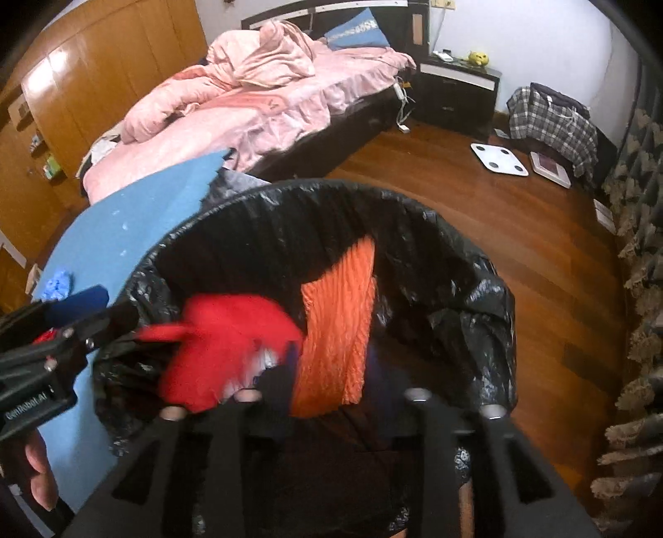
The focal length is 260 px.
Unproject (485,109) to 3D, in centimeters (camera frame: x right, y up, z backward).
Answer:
(88.5, 99.8, -101.3)

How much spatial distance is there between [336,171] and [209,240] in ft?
3.27

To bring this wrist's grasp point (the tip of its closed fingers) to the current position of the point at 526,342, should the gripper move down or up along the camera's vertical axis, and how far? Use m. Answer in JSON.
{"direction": "down", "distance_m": 0.150}

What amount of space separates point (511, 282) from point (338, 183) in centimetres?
76.2

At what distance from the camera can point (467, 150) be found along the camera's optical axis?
115.2 centimetres

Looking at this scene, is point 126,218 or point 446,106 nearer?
point 126,218

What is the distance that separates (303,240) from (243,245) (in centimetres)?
7.2

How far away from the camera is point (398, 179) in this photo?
1049 mm

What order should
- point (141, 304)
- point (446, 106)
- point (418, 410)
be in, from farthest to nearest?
point (446, 106) → point (141, 304) → point (418, 410)

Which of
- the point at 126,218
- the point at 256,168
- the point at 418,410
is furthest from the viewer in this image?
the point at 256,168

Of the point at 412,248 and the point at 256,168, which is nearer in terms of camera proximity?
the point at 412,248

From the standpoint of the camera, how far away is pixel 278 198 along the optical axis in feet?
0.88

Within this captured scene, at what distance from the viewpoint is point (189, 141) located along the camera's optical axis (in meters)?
0.60

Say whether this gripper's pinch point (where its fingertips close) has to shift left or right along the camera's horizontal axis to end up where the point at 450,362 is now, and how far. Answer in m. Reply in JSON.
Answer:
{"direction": "right", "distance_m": 0.076}

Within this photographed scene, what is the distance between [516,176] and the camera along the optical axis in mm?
1000

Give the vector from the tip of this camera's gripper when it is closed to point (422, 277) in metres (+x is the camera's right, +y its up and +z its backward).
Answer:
(0.085, 0.041, -0.104)

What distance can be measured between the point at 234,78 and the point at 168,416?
3.780ft

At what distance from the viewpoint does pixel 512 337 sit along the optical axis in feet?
0.42

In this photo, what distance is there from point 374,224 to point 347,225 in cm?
3.3

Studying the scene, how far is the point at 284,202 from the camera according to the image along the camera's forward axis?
27.1 centimetres

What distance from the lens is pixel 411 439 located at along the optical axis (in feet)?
0.20

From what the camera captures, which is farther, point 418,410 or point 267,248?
point 267,248

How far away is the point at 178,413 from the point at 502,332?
0.17 metres

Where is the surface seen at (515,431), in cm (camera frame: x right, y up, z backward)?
(5.6, -4.6, -5.2)

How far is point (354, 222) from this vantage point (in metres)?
0.27

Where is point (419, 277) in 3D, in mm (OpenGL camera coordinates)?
(86, 4, -237)

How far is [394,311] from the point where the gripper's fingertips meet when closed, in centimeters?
16.3
